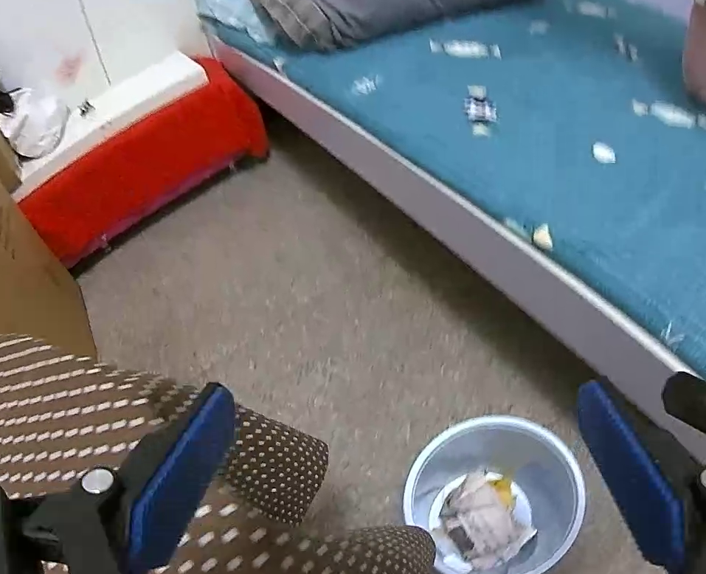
Q1. Measure how much further back point (310, 167) is relative to the trash bin at (555, 513). A rough figure will do.
A1. 820 mm.

Q2. How far apart are the trash bin at (555, 513) and point (350, 278) in real space, point to point? A rough figure will do.
A2. 723 mm.

Q3. Who's farther from the camera here, point (460, 34) or point (73, 105)?
A3. Point (73, 105).

Q4. Looking at this photo, what's the depth of point (417, 440)? A rough figure will do.
A4. 859 mm.

Q5. In this picture, how far from the camera is point (350, 278)? A rough figure will do.
A5. 1124 mm.

